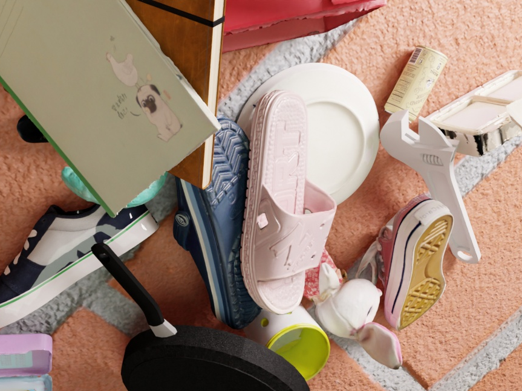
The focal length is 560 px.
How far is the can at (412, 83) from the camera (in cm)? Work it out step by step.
Edges: (427, 47), (391, 114)
Physical size across the line of sight ≈ 8.6 cm
Apparent size = √((427 − 391)² + (114 − 47)²) = 76 px
Depth = focal length × physical size ÷ apparent size = 560 × 8.6 ÷ 76 = 63.4 cm
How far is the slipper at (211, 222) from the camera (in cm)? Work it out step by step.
Edges: (219, 115), (234, 329)
Physical size across the line of sight ≈ 23.5 cm
Apparent size = √((234 − 219)² + (329 − 115)²) = 215 px
Depth = focal length × physical size ÷ apparent size = 560 × 23.5 ÷ 215 = 61.2 cm
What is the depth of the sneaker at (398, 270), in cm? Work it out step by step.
Edges: (356, 277), (434, 199)
Physical size across the line of sight ≈ 14.0 cm
Apparent size = √((434 − 356)² + (277 − 199)²) = 110 px
Depth = focal length × physical size ÷ apparent size = 560 × 14.0 ÷ 110 = 71.3 cm
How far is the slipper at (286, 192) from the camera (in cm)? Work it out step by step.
Edges: (297, 94), (279, 314)
Physical size across the line of sight ≈ 22.5 cm
Apparent size = √((297 − 279)² + (314 − 94)²) = 221 px
Depth = focal length × physical size ÷ apparent size = 560 × 22.5 ÷ 221 = 57.0 cm
